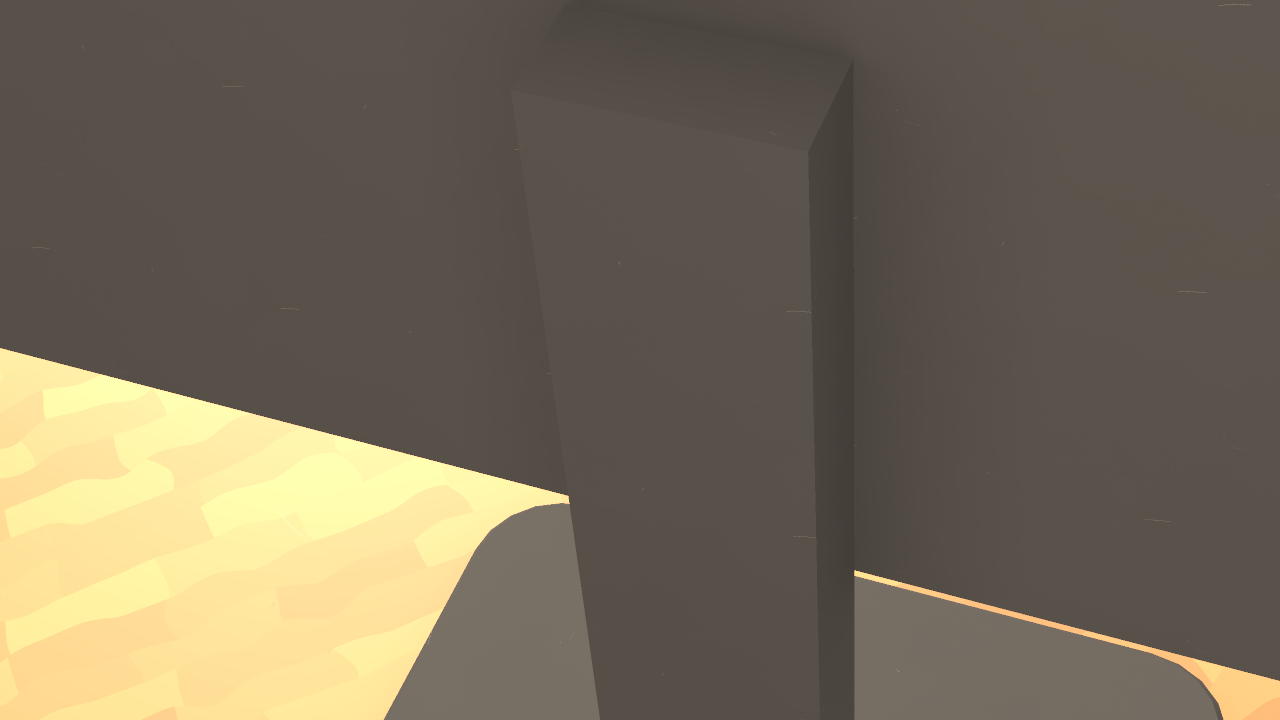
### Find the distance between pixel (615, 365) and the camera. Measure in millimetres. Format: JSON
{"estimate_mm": 458}

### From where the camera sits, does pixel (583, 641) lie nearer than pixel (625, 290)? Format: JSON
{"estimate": false}

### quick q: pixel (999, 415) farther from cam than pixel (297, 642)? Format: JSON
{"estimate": false}

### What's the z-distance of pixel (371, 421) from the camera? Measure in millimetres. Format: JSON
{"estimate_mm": 550}

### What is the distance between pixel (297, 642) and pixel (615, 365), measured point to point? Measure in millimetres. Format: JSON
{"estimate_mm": 257}

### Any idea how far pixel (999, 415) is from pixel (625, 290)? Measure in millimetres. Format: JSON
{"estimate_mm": 83}

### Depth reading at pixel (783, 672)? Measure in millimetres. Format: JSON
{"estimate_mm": 513}

